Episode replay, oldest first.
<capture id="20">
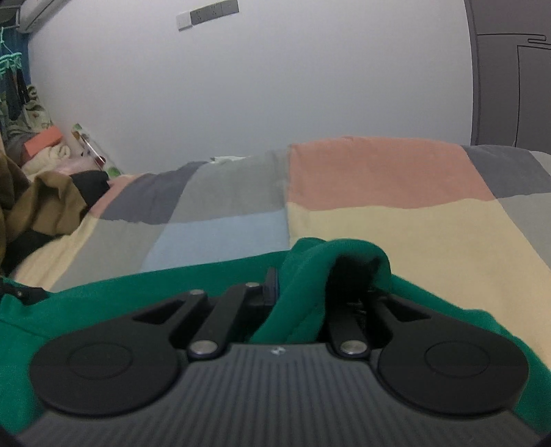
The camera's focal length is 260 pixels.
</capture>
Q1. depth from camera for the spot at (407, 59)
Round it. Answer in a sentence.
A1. It's 40 inches away.

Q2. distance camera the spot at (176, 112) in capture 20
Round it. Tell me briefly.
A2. 51 inches.

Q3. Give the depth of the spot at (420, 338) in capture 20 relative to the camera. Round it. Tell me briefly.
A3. 2 inches or so.

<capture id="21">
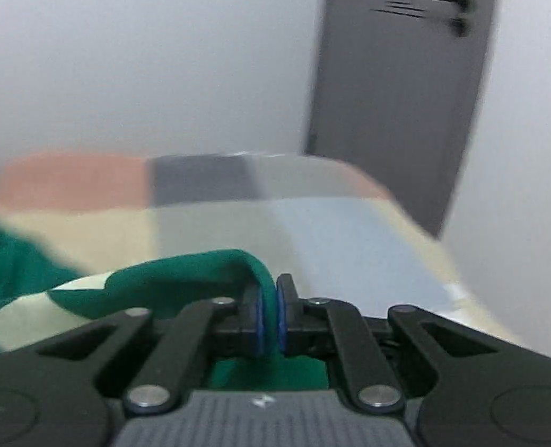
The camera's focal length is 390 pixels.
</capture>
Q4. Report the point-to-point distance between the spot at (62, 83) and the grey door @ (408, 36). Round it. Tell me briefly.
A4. 51 inches or so.

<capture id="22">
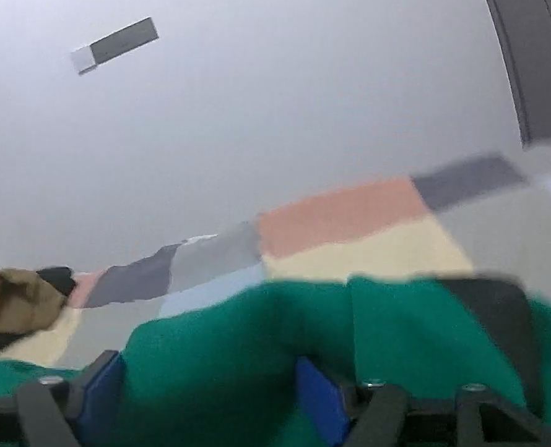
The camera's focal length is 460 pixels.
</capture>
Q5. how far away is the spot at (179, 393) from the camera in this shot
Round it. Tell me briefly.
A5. Estimated at 5 inches.

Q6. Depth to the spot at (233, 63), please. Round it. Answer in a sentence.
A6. The spot at (233, 63) sits about 69 inches away.

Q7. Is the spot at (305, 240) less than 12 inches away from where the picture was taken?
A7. No.

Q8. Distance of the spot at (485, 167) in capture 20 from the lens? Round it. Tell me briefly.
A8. About 10 inches.

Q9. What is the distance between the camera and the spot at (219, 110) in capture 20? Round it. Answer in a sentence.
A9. That's 51 inches.

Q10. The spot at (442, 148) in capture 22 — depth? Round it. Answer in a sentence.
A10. It's about 72 inches away.

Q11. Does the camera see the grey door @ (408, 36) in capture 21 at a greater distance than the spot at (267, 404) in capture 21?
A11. Yes.

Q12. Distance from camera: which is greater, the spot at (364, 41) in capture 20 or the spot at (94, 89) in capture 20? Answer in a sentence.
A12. That's the spot at (94, 89) in capture 20.

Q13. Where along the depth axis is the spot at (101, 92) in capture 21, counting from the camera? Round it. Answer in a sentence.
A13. It's roughly 55 inches from the lens.

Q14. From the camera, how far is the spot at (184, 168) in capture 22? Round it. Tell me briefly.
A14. Somewhere near 72 inches.

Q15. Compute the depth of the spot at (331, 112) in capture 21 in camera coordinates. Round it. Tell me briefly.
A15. About 63 inches from the camera.

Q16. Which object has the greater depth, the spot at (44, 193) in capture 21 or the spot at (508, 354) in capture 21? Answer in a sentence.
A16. The spot at (44, 193) in capture 21 is the more distant one.

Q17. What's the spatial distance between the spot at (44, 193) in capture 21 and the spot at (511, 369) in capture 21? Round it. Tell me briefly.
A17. roughly 23 inches

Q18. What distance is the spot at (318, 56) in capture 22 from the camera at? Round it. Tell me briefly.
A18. Close to 69 inches.

